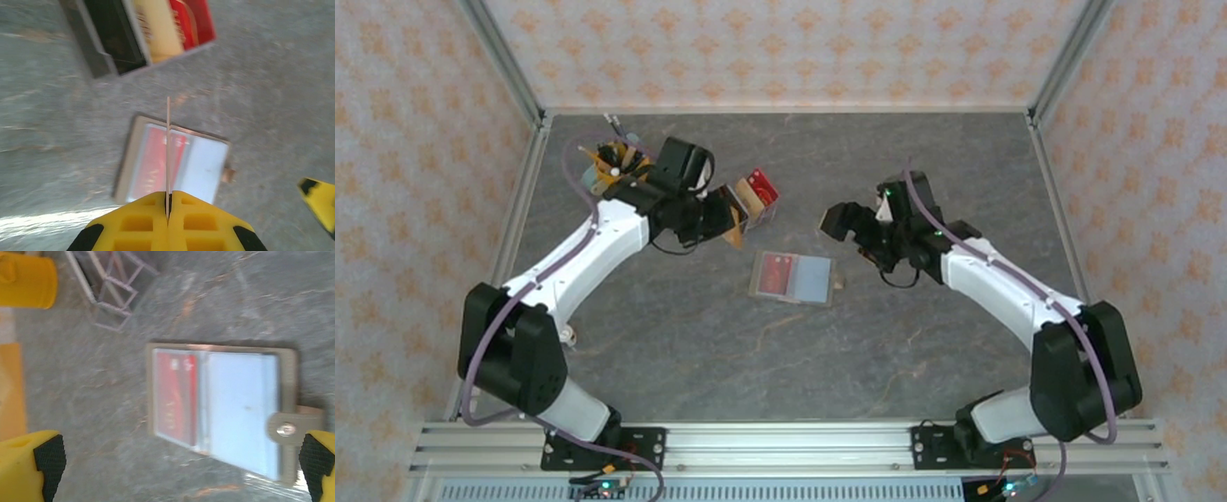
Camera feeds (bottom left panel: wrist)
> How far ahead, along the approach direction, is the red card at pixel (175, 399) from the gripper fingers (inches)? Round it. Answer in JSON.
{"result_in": 5}
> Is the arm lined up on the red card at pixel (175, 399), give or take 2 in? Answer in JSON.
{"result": false}
